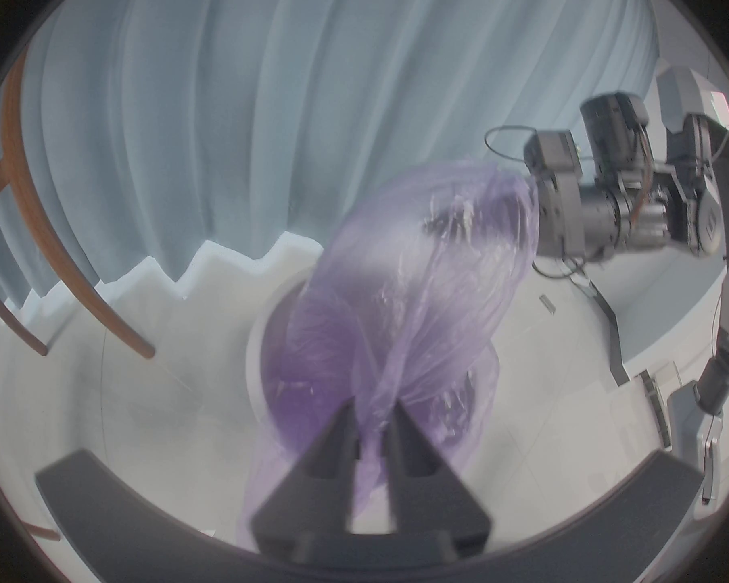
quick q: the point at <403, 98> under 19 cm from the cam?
no
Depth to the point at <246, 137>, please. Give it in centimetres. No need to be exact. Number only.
26
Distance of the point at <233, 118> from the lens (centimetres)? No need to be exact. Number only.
24
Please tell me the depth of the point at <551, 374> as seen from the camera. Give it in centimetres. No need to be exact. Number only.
57
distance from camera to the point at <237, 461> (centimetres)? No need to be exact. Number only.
24
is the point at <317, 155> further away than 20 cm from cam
yes
